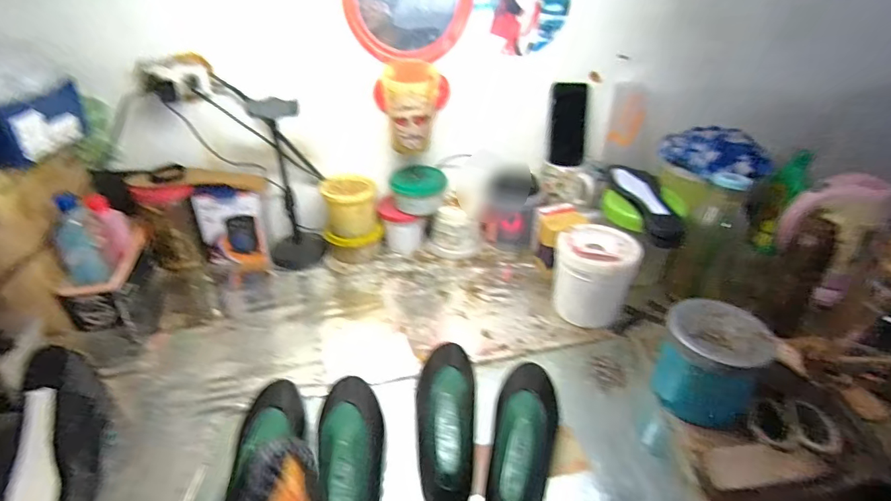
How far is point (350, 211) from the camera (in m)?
0.864
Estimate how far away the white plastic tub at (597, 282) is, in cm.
77.2
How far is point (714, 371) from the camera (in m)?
0.569
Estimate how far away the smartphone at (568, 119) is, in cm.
93.7
